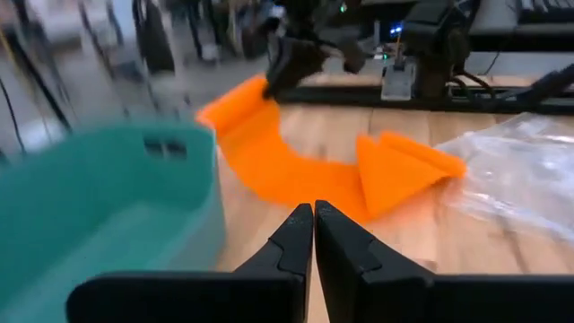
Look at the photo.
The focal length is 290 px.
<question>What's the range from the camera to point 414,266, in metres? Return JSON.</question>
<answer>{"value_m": 0.061}</answer>
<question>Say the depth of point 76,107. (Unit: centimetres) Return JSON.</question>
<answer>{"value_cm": 327.9}</answer>
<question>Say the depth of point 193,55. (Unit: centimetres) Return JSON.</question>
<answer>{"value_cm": 426.4}</answer>
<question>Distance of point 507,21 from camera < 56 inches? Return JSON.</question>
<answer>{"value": true}</answer>
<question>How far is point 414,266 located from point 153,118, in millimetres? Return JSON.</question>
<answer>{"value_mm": 306}</answer>
